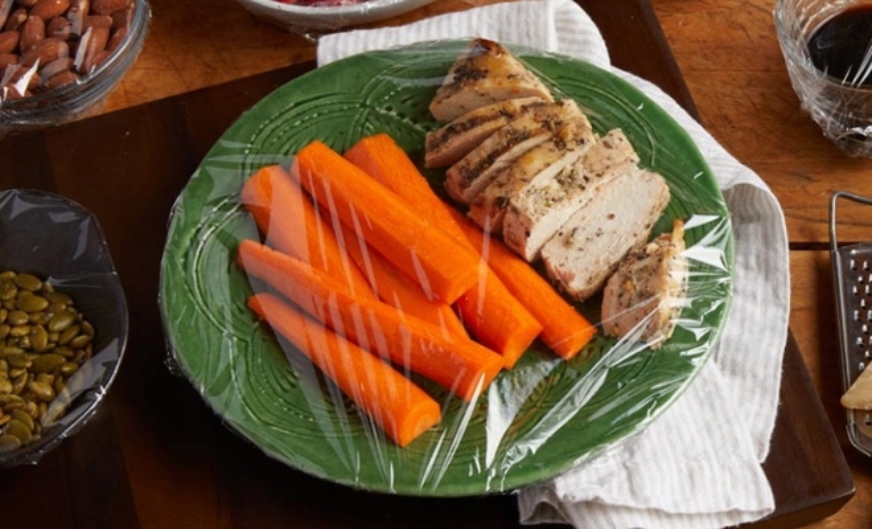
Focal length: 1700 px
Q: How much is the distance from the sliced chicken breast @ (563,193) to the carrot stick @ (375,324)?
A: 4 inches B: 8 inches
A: A
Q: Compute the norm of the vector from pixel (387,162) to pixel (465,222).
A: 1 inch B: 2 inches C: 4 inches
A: B
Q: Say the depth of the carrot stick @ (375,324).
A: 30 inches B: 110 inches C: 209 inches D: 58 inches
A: A
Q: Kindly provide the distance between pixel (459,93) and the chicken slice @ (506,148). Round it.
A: 2 inches.
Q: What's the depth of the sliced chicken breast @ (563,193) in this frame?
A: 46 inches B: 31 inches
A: B
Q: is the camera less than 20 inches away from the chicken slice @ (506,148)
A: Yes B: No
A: B
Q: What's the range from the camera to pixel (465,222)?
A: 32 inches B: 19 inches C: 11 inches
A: A
